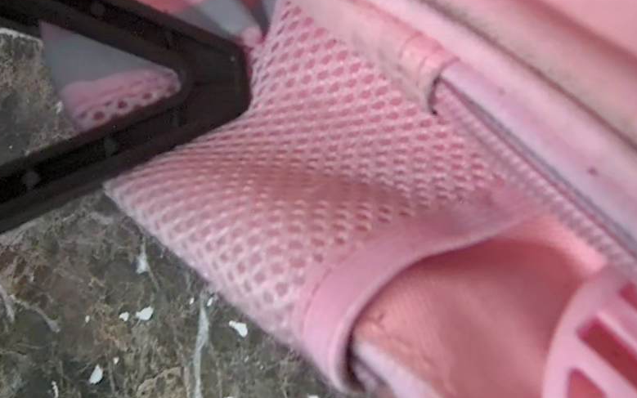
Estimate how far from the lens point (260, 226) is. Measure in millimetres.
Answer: 101 millimetres
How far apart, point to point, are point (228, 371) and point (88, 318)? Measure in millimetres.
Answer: 84 millimetres
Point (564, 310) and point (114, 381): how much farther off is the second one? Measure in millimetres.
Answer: 138 millimetres
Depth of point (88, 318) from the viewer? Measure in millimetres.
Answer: 240 millimetres
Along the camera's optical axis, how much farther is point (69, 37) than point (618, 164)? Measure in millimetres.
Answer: 49 millimetres
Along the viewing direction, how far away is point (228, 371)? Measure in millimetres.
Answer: 188 millimetres
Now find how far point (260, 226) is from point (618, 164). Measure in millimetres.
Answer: 59 millimetres
